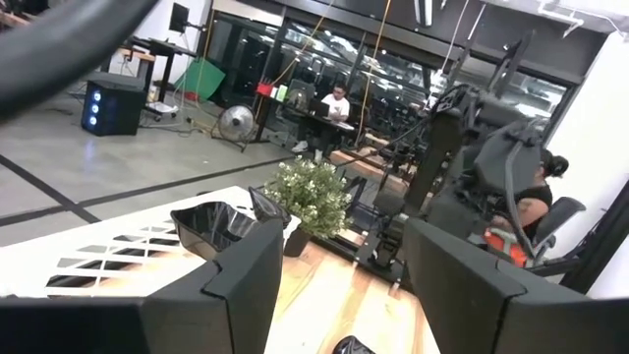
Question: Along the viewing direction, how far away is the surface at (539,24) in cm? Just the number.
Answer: 317.7

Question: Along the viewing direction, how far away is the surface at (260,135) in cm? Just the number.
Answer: 481.4

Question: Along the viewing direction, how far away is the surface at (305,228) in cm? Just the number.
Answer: 61.4

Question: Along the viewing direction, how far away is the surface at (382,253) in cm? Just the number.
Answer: 73.9

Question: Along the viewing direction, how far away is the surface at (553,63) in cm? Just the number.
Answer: 315.4

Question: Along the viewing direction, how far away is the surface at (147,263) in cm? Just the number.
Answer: 31.7

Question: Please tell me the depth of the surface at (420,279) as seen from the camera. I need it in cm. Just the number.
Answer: 9.3

